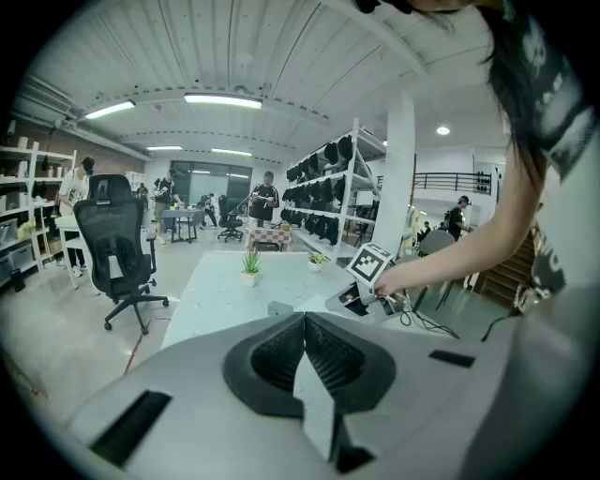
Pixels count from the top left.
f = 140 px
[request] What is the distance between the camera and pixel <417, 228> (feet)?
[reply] Around 4.8 ft
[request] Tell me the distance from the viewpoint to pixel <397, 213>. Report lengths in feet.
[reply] Around 4.4 ft
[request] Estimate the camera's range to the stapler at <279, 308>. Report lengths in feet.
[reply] Around 1.0 ft
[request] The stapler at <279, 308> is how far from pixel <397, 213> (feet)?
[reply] Around 5.1 ft
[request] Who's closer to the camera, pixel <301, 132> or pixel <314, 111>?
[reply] Pixel <314, 111>
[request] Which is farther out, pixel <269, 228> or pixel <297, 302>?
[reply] Pixel <269, 228>
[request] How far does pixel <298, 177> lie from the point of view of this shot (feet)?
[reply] Around 8.2 ft
